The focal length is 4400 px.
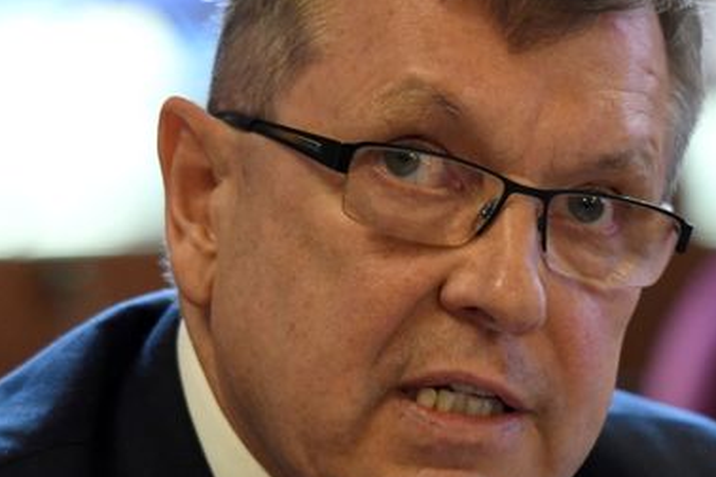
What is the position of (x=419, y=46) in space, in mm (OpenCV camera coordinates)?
(46, -144, 3292)

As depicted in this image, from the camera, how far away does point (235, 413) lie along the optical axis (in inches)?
141

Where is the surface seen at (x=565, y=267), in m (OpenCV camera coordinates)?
(0.16, 0.02, 3.43)

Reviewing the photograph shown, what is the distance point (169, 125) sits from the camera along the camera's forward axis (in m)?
3.60

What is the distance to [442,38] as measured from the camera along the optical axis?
3290mm

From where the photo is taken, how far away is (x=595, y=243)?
348 centimetres

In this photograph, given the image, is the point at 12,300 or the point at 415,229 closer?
the point at 415,229

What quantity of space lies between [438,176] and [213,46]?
17.3 inches

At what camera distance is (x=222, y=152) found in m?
3.52

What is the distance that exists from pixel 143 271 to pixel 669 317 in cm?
133

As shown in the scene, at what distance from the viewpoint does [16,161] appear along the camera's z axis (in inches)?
264

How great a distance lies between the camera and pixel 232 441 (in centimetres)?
361

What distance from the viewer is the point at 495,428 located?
3.34 meters

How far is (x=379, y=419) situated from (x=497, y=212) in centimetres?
18

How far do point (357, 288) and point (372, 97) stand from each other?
146 mm

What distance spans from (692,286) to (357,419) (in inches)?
180

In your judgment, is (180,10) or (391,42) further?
(180,10)

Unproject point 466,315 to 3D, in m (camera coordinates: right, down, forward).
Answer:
(0.08, 0.06, 3.31)

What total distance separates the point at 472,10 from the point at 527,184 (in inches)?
5.7

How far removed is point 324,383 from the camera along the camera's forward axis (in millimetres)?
3325
